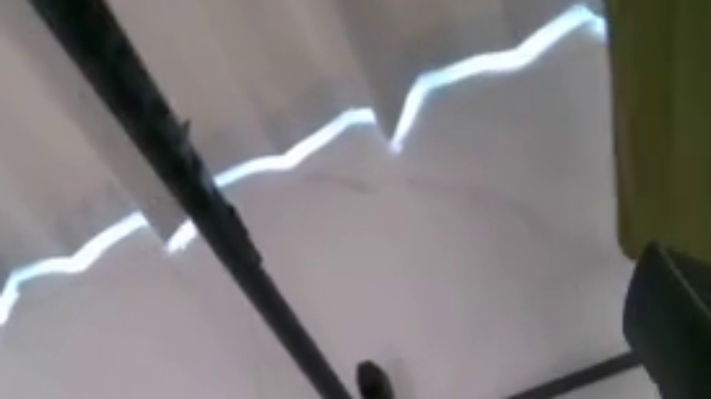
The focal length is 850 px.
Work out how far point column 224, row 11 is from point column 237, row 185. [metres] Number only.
0.31
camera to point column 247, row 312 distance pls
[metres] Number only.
1.23
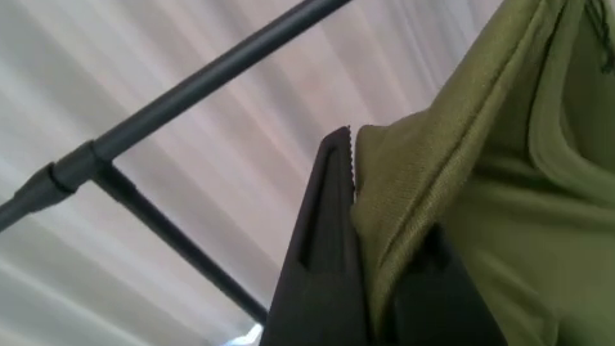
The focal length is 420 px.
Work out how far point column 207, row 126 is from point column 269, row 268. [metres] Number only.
0.56
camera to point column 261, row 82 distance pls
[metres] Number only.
1.09
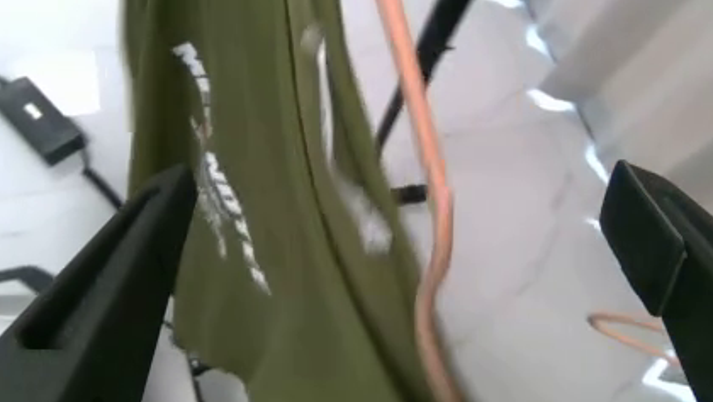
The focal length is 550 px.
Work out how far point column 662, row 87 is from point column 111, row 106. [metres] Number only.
1.26
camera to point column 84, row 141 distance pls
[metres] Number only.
1.20
